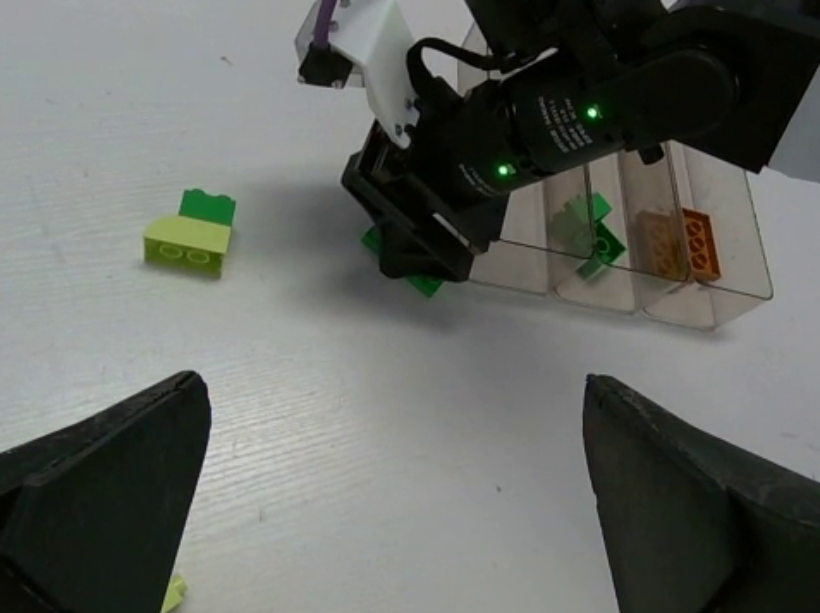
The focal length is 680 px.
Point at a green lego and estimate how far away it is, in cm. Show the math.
Location: (198, 205)
Endpoints: (183, 201), (235, 212)
Size in the image = sqrt((235 - 183)^2 + (212 - 201)^2) = 53 px
True size ≈ 3.1 cm
Distance from the camera = focal length * true size / size in the image = 680 * 3.1 / 53 = 39.8 cm
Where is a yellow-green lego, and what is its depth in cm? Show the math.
Location: (183, 242)
Endpoints: (144, 234), (225, 252)
Size in the image = sqrt((225 - 144)^2 + (252 - 234)^2) = 83 px
True size ≈ 4.6 cm
Distance from the camera = focal length * true size / size in the image = 680 * 4.6 / 83 = 37.7 cm
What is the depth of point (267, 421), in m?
0.401
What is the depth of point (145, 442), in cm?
11.7
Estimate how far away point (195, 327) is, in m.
0.409
